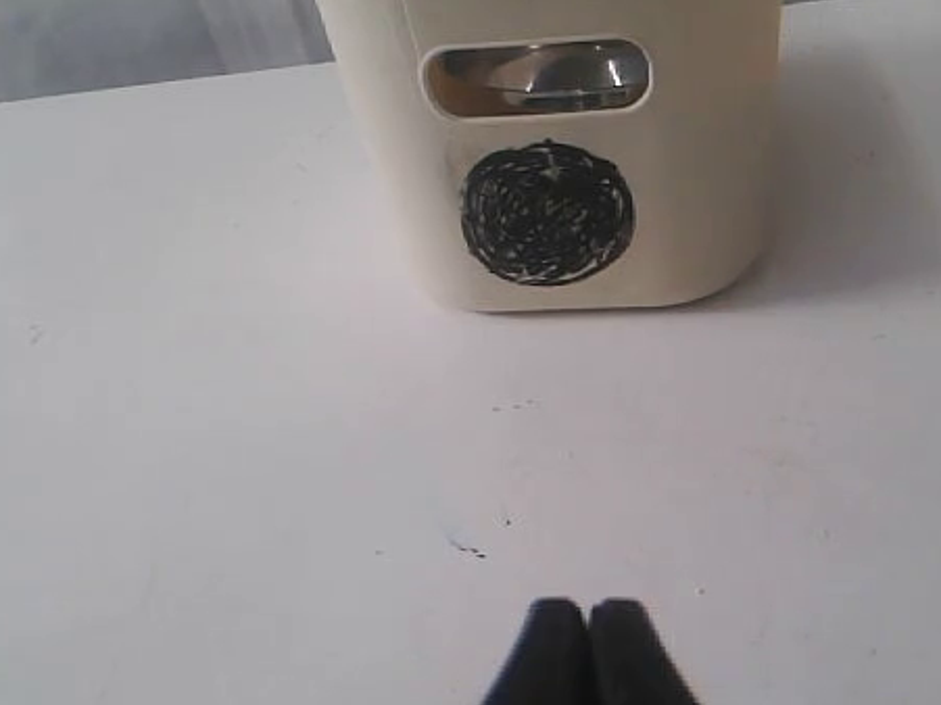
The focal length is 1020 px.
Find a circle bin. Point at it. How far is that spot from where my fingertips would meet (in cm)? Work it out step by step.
Where the fingertips would meet: pixel (586, 674), depth: about 12.0 cm
Circle bin: pixel (558, 134), depth: about 36.6 cm
Ahead = object depth - fingertip depth = 36.6 - 12.0 = 24.6 cm
Right of the fingertips: about -0.7 cm
Down from the fingertips: about -12.7 cm
Total distance = sqrt(ahead^2 + right^2 + down^2) = sqrt(24.6^2 + (-0.7)^2 + (-12.7)^2) = 27.7 cm
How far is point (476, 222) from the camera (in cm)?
39.7
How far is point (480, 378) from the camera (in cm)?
40.5
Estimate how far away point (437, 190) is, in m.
0.390
